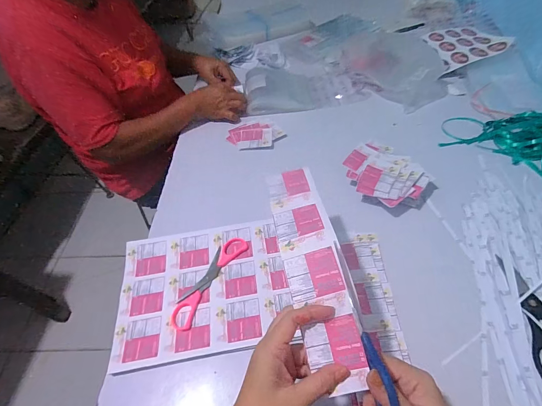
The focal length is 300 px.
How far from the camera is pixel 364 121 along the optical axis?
2.455 feet

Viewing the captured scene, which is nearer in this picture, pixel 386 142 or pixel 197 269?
pixel 197 269

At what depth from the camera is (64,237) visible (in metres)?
1.57

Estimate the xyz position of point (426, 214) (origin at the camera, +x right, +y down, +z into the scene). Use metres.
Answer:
(0.291, 0.022, 0.555)

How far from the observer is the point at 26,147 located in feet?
4.38

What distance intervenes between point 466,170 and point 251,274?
19.40 inches

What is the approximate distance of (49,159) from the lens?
147.5 cm

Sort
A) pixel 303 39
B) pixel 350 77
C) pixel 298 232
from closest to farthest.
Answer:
pixel 298 232 → pixel 350 77 → pixel 303 39

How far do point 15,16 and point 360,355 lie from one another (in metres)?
0.81

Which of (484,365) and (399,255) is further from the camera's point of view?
(399,255)

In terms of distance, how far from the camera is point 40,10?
0.60 m

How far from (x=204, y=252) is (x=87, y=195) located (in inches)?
57.05

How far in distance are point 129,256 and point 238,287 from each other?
0.666 feet

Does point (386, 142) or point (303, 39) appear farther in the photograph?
point (303, 39)

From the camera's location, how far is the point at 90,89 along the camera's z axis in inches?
25.29

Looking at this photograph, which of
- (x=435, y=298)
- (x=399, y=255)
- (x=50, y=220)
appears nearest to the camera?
(x=435, y=298)

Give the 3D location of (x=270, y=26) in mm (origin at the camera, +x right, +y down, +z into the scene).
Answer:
(0, -601, 1035)

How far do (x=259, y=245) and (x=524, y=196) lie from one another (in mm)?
512

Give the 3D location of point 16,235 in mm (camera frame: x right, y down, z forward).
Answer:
(-1073, 136, 1328)

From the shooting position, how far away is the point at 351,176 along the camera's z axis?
0.59m

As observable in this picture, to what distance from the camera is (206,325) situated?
17.98 inches

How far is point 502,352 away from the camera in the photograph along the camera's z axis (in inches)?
15.88

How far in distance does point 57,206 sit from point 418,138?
5.355 ft
